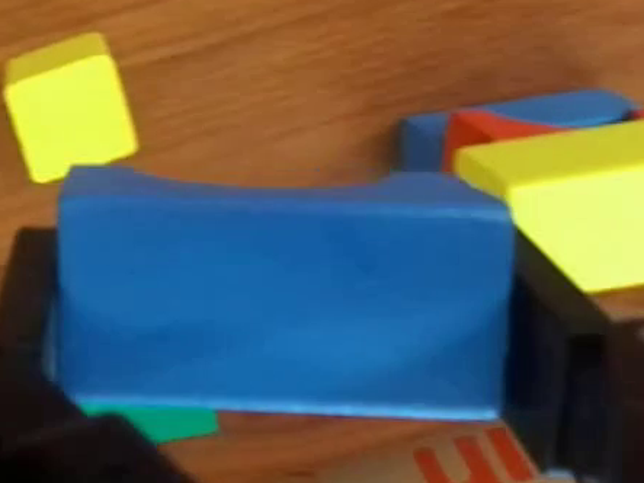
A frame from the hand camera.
blue arch block visible? (Y/N)

Y

